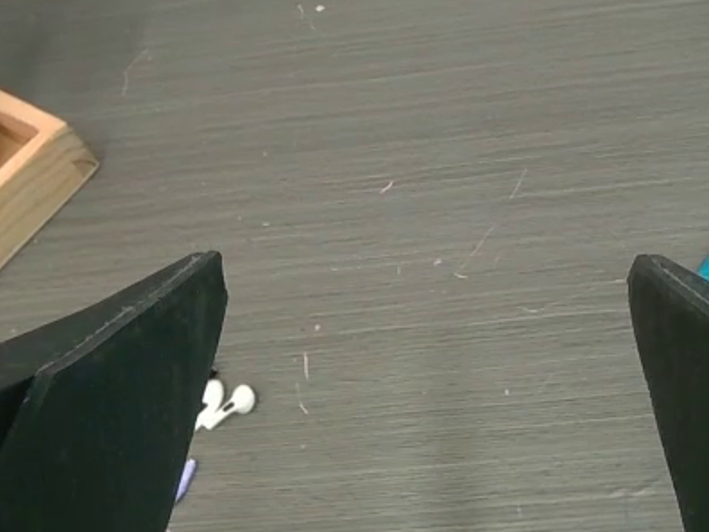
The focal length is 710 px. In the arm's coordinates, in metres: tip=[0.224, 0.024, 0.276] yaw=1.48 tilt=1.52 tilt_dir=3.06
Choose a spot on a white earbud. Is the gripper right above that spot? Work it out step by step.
White earbud: pixel (242, 400)
Going straight down, the gripper lands at: (490, 528)
Offset right in the image ≈ -0.142 m
Offset up in the image ≈ 0.070 m
Image right, in the arm's axes = (cos(yaw), sin(yaw)) = (cos(1.48), sin(1.48)) = (0.091, 0.996)
Image up, in the arm's axes = (-sin(yaw), cos(yaw)) = (-0.996, 0.091)
Move = offset right × image right + offset up × image up = -0.142 × (0.091, 0.996) + 0.070 × (-0.996, 0.091) = (-0.083, -0.135) m
Goal = tip + move = (0.224, 0.024) + (-0.083, -0.135) = (0.141, -0.111) m
Length of the move = √((-0.083)² + (-0.135)²) = 0.158 m
Lined up (within 0.02 m)? 0.158 ≥ 0.02, so no
